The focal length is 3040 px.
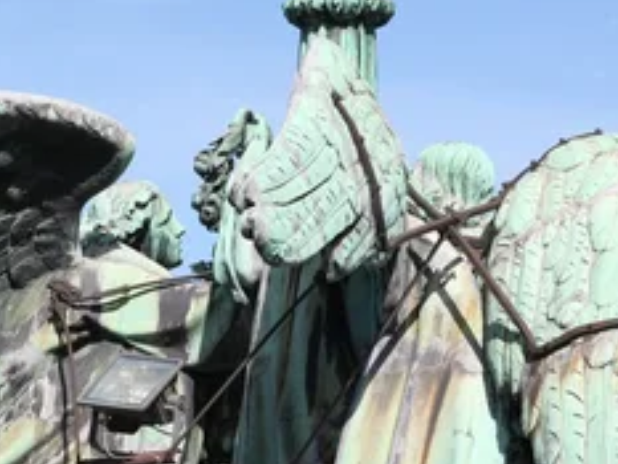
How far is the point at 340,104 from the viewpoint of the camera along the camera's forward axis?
11.4 metres

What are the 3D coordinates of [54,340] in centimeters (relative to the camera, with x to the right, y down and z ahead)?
(-112, 48, 1339)

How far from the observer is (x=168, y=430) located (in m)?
13.1

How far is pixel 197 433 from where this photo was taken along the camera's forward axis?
13.1 m

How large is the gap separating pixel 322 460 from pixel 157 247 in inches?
92.4

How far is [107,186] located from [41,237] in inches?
14.8

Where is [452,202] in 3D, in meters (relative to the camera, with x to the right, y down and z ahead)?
(0.57, -0.12, 12.15)

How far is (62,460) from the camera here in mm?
13080

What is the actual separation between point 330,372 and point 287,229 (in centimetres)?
143

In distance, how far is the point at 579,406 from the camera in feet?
36.7

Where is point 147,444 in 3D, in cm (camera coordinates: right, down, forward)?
(-70, 92, 1311)

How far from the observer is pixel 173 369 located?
1221 centimetres

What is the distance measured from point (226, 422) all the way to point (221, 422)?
0.03 m

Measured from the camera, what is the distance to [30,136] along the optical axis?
512 inches

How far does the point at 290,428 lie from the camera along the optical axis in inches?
481

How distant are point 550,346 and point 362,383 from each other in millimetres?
929

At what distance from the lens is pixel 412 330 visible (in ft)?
39.0

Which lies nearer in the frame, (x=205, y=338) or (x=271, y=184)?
(x=271, y=184)

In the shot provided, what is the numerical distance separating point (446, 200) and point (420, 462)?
1162mm

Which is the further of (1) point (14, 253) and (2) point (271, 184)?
(1) point (14, 253)

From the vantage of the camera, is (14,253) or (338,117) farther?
(14,253)
